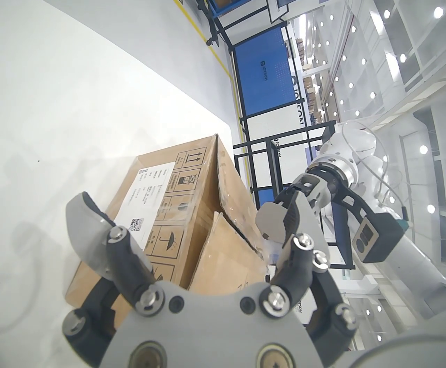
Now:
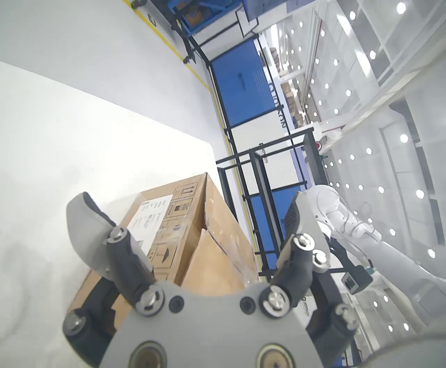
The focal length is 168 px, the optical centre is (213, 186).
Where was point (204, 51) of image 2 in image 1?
[228, 34]
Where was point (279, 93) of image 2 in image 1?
[300, 87]
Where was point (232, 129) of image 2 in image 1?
[248, 119]
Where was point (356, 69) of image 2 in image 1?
[384, 71]
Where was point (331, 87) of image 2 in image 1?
[356, 87]
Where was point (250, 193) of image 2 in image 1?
[258, 185]
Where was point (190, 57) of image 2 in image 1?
[213, 39]
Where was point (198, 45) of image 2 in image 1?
[223, 28]
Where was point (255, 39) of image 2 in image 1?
[283, 28]
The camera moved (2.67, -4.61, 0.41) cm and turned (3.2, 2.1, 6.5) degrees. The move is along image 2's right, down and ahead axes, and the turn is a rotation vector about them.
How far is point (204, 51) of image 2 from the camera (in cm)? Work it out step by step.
In image 1: (228, 34)
Lens distortion: too large to triangulate
Depth ~ 299.2 cm
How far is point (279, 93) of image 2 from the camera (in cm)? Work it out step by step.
In image 1: (300, 87)
Lens distortion: small
Corrected for the turn = (300, 87) rotated by (-3.2, -2.1, -6.5) degrees = (279, 92)
Disparity in y = 92 - 93 = -1 px, too small to triangulate
Depth ~ 287.1 cm
